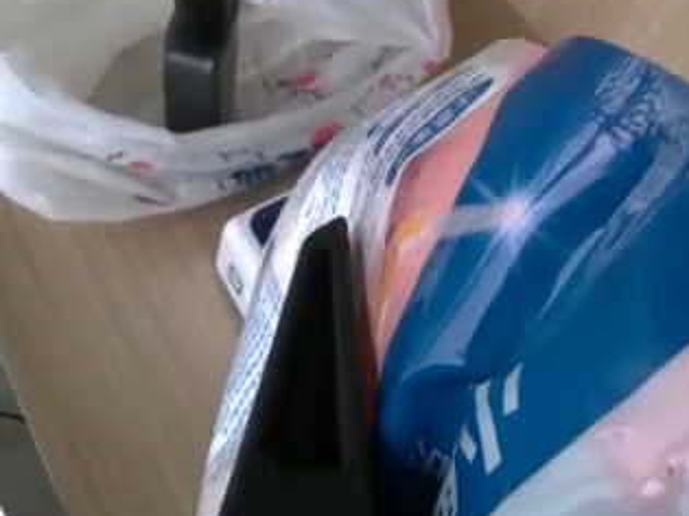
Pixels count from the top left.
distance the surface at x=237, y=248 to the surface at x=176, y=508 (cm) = 15
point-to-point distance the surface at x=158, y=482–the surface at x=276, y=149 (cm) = 22
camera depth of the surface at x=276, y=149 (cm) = 47
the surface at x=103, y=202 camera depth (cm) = 44
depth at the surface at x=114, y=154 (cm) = 43
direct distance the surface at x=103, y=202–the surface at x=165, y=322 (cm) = 8
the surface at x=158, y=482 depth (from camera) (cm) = 39
